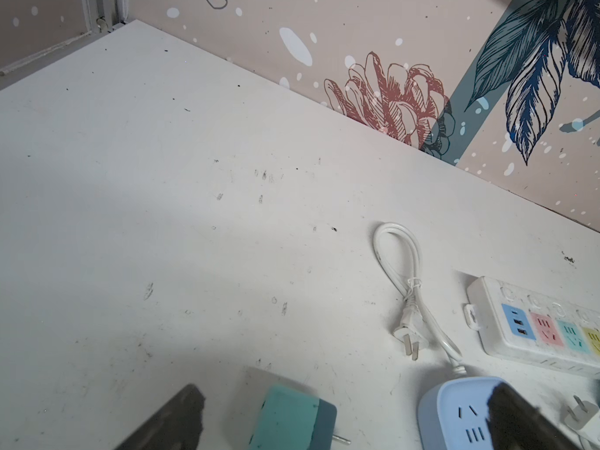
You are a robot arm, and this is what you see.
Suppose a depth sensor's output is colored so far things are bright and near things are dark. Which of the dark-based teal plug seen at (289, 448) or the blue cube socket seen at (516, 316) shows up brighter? The blue cube socket
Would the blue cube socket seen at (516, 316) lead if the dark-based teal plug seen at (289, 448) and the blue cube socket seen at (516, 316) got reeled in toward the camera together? No
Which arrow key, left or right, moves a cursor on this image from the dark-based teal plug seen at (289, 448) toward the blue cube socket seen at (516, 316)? Right
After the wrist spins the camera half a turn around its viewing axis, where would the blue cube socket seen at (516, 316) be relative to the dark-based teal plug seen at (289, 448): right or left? Left
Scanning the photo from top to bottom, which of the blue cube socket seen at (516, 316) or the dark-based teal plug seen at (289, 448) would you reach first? The blue cube socket
